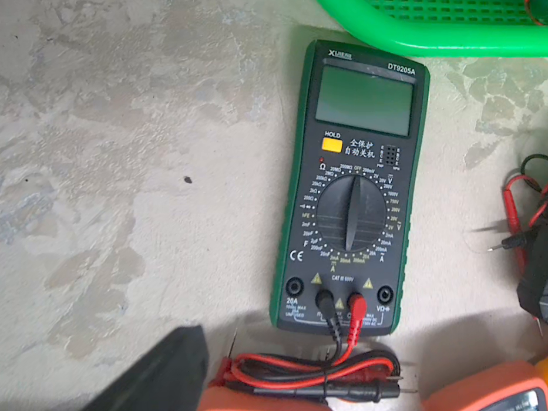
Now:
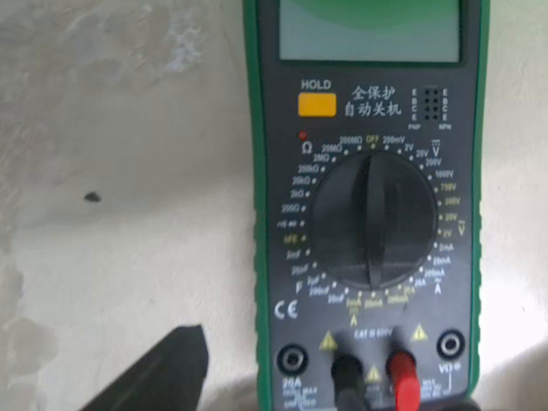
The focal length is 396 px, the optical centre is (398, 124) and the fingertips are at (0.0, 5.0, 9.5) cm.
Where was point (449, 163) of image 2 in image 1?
[396, 188]
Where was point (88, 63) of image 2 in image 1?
[203, 104]
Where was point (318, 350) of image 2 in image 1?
[310, 283]
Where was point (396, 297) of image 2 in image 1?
[358, 259]
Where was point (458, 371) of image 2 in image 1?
[387, 312]
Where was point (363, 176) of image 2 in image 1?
[350, 187]
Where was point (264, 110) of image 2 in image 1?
[303, 143]
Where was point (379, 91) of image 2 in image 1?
[364, 143]
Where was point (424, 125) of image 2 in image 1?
[385, 166]
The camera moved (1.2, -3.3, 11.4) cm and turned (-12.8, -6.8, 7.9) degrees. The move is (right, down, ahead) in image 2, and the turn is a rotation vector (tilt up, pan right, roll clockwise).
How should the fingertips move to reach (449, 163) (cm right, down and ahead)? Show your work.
Match in image 1: (396, 188)
Lens distortion: small, but non-square pixels can throw off triangulation
Estimated depth ≈ 13.7 cm
Right of the camera = (x - centre x) × depth / focal length = (449 - 398) × 13.7 / 396 = 1.8 cm
Down from the camera = (y - centre y) × depth / focal length = (163 - 124) × 13.7 / 396 = 1.3 cm
From the fingertips = (right, down, depth) - fingertips = (1.8, 1.3, 13.7) - (0.0, 5.0, 9.5) = (1.8, -3.7, 4.2) cm
Is that point where the fingertips would close? no
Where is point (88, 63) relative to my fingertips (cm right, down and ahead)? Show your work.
Match in image 1: (203, 104)
Lens distortion: small
Without the rotation = (203, 104) rotated by (12.8, 6.8, -7.9) degrees = (247, 40)
Parallax in x = 247 - 88 = 159 px
Pixels from centre = 247 - 398 = -151 px
Depth = (focal length × move right - pixels from centre × move ahead) / parallax = (396 × 1.2 - (-151) × 11.4) / 159 = (475.2 - (-1721.4)) / 159 = 2196.6 / 159 = 13.8 cm
Right of the camera = (x - centre x) × depth / focal length = (88 - 398) × 13.8 / 396 = -10.8 cm
Down from the camera = (y - centre y) × depth / focal length = (63 - 124) × 13.8 / 396 = -2.1 cm
From the fingertips = (right, down, depth) - fingertips = (-10.8, -2.1, 13.8) - (0.0, 5.0, 9.5) = (-10.8, -7.1, 4.3) cm
Is that point where the fingertips would close? no
